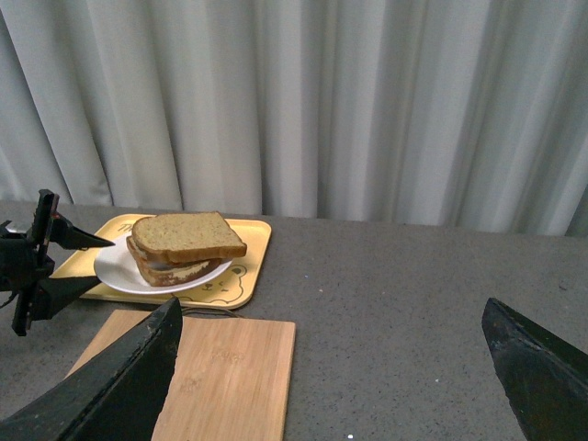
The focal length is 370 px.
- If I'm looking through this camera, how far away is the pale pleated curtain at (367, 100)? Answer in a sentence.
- The camera's distance to the pale pleated curtain at (367, 100) comes out to 0.606m.
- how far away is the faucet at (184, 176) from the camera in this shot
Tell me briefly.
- I can't see the faucet here.
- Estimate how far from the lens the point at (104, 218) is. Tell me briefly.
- The point at (104, 218) is at a depth of 0.702m.
